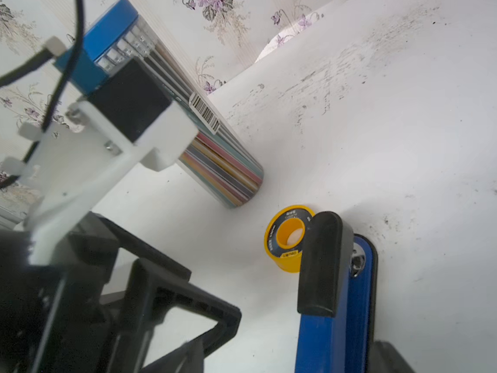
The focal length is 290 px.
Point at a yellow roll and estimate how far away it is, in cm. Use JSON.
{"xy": [287, 229], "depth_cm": 27.1}
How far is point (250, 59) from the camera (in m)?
0.607
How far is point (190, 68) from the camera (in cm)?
60.5
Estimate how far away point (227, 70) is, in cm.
61.7
